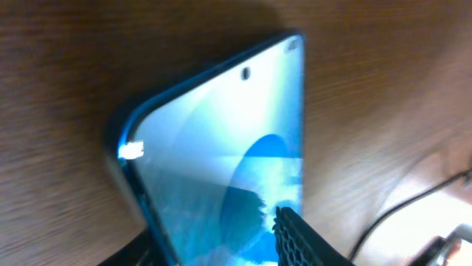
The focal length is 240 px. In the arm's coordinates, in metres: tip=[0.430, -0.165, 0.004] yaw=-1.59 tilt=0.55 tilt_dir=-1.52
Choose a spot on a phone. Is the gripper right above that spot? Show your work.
Phone: at (203, 139)
Where the gripper would land: (232, 216)
Gap right in the image ~ -0.011 m
Gap up in the image ~ 0.036 m
Image right, in the arm's axes = (cos(yaw), sin(yaw)) = (cos(-1.59), sin(-1.59)) = (-0.019, -1.000)
Image up, in the arm's axes = (-sin(yaw), cos(yaw)) = (1.000, -0.019)
Move = gap right * image right + gap up * image up = -0.011 * (-0.019, -1.000) + 0.036 * (1.000, -0.019) = (0.036, 0.010) m
Target = tip + move = (0.430, -0.165) + (0.036, 0.010) = (0.466, -0.155) m
Length of the move = sqrt(0.036**2 + 0.010**2) = 0.037 m
Lined up (within 0.02 m)? 0.037 >= 0.02, so no
